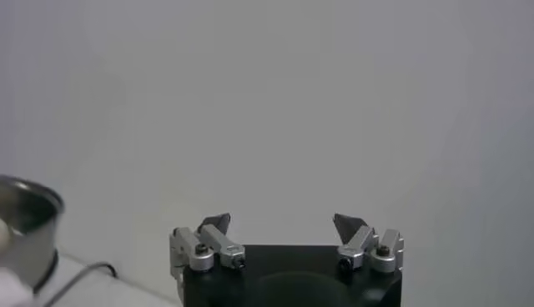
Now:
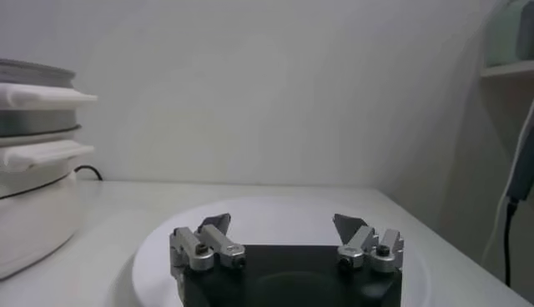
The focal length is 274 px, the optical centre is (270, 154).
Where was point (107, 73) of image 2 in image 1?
[153, 169]
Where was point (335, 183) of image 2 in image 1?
out of view
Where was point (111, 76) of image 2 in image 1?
[156, 173]
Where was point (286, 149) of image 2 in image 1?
out of view
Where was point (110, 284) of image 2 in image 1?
out of view
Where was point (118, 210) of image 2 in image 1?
out of view
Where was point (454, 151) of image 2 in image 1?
out of view
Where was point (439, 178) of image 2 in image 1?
out of view
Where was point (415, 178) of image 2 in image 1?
out of view
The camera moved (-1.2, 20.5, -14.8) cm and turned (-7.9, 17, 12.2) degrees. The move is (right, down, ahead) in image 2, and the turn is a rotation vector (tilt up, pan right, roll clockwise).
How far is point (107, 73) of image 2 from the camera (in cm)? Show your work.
In image 1: (153, 169)
Lens distortion: small
Corrected for the turn = (153, 169) rotated by (7.9, -17, -12.2) degrees = (44, 169)
Shift in y = 169 - 73 = 96 px
Pixels from centre = 169 - 154 = 15 px
Depth = (focal length * move down - pixels from centre * move ahead) / shift = (274 * 20.5 - 15 * (-14.8)) / 96 = (5617 - (-222)) / 96 = 5839 / 96 = 60.8 cm
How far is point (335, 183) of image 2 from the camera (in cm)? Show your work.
In image 1: out of view, so can't triangulate
Depth by eye ~ 65.3 cm
